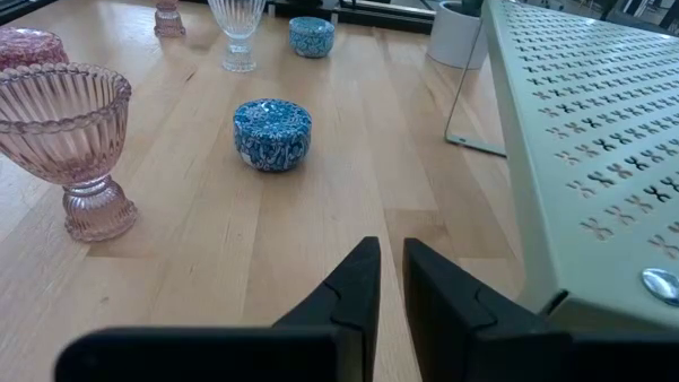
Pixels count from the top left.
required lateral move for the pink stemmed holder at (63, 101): left
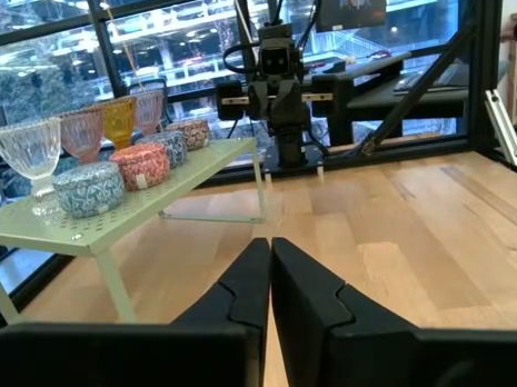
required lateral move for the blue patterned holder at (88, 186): left
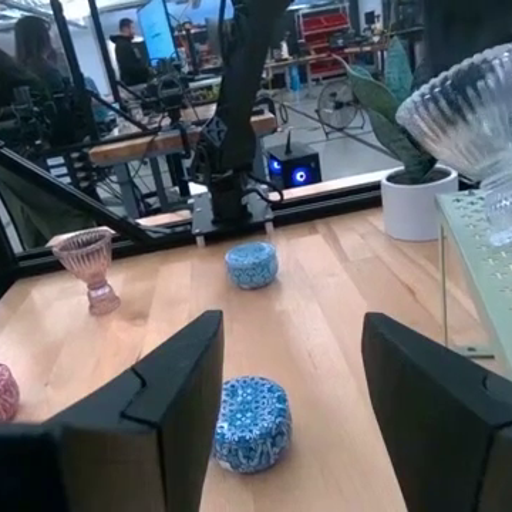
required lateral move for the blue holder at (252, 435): left
